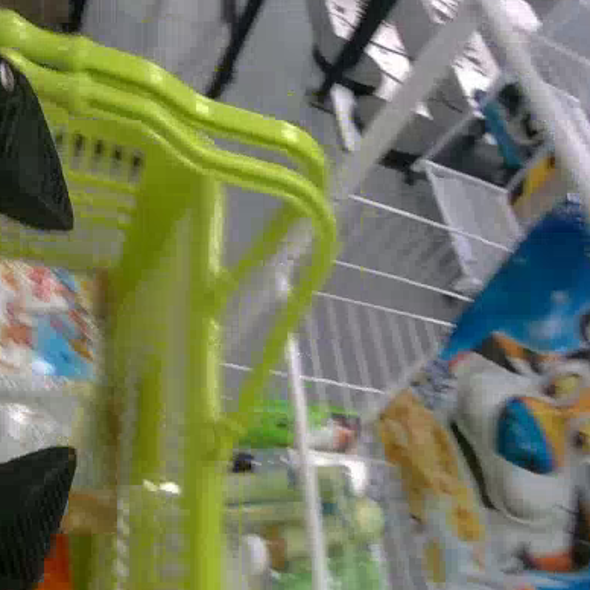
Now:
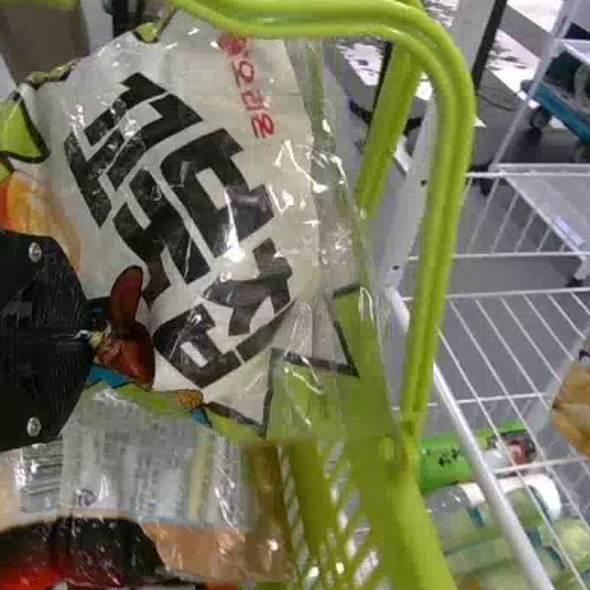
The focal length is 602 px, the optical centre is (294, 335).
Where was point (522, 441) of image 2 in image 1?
[352, 425]
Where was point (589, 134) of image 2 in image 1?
[511, 162]
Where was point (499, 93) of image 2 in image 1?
[453, 92]
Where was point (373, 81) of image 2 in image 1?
[343, 33]
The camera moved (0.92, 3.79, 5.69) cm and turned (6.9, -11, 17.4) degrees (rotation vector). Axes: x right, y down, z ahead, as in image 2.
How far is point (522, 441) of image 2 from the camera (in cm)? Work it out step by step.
In image 1: (352, 425)
Lens distortion: small
Corrected for the turn = (352, 425) rotated by (-6.9, 11, -17.4) degrees = (511, 464)
Shift in y = 464 − 441 = 23 px
Pixels from centre = 464 − 335 = 129 px
Depth = (focal length × move down − pixels from centre × move ahead) / shift = (602 × 3.79 − 129 × 5.69) / 23 = (2281.58 − 734.01) / 23 = 1547.57 / 23 = 67.3 cm
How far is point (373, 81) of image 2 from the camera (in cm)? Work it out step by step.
In image 1: (343, 33)
Lens distortion: small
Corrected for the turn = (343, 33) rotated by (-6.9, 11, -17.4) degrees = (375, 95)
Shift in y = 95 − 81 = 14 px
Pixels from centre = 95 − 335 = -240 px
Depth = (focal length × move down − pixels from centre × move ahead) / shift = (602 × 3.79 − (-240) × 5.69) / 14 = (2281.58 − (-1365.6)) / 14 = 3647.18 / 14 = 260.5 cm
